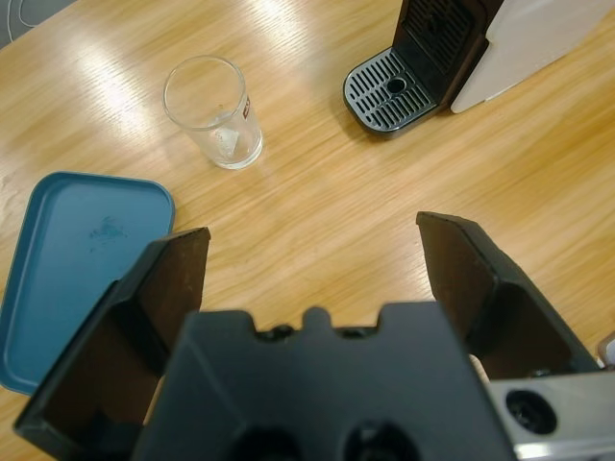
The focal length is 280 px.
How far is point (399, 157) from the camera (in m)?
0.310
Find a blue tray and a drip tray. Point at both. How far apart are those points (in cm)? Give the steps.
Blue tray: pixel (88, 226), depth ≈ 31.5 cm
Drip tray: pixel (387, 98), depth ≈ 29.5 cm
Offset in the image plane ≈ 35.1 cm
Depth offset = 31.5 - 29.5 = 2.0 cm
Total distance = √(offset in the image plane² + depth offset²) = √(35.1² + 2.0²) = 35.2 cm
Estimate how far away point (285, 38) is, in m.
0.340
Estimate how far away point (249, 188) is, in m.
0.313
